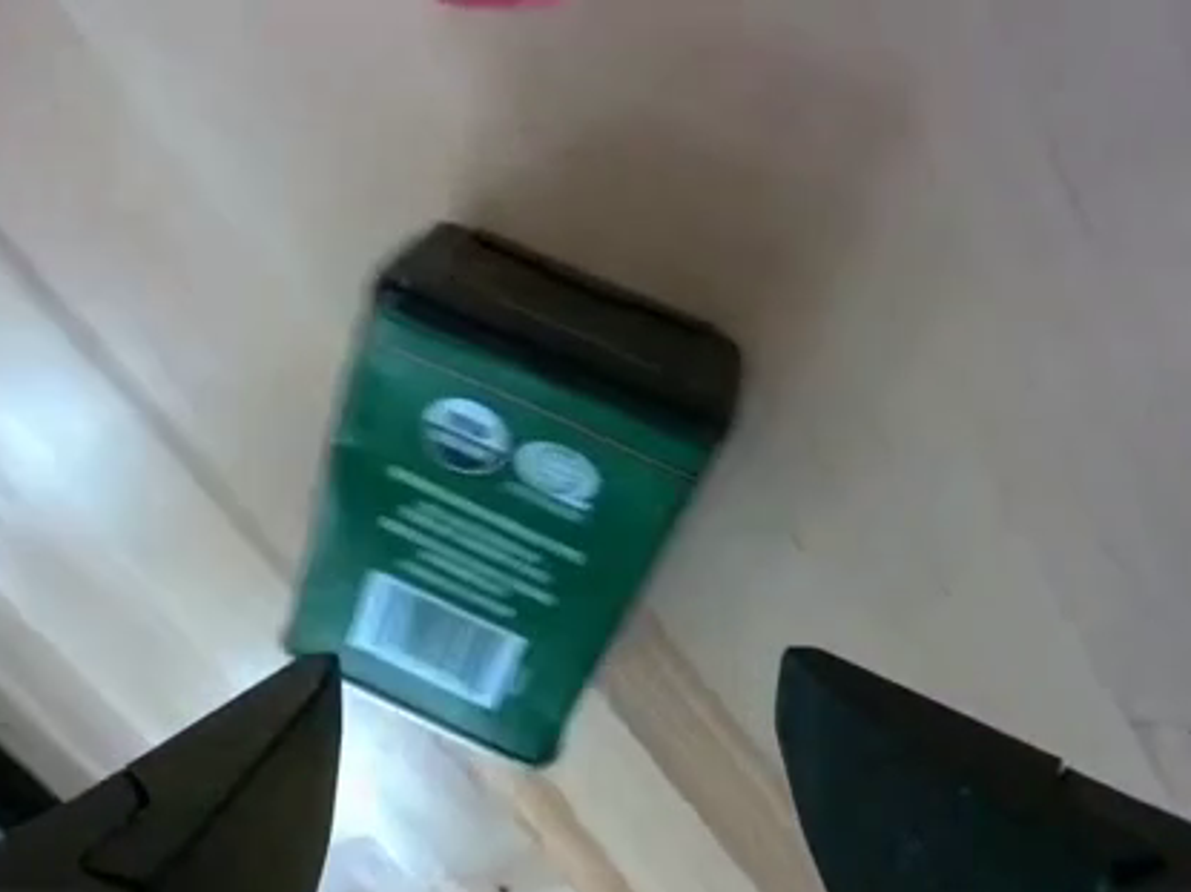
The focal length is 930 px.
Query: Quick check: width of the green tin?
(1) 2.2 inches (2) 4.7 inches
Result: 1
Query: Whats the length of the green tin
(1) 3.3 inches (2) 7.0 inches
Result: 1
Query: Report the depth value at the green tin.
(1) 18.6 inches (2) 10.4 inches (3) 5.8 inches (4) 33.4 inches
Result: 3
